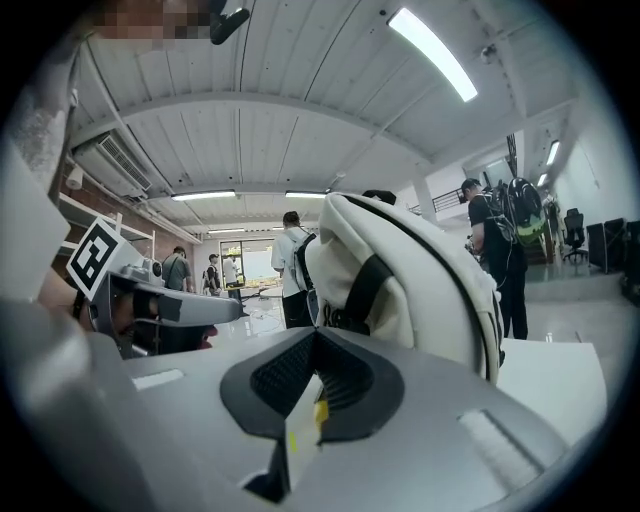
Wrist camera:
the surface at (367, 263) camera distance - 128 millimetres.
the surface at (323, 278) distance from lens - 192 millimetres.
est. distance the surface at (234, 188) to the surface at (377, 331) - 3449 millimetres.
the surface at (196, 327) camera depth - 123 millimetres.
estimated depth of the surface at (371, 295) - 124 millimetres.
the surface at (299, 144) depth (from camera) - 2014 millimetres.
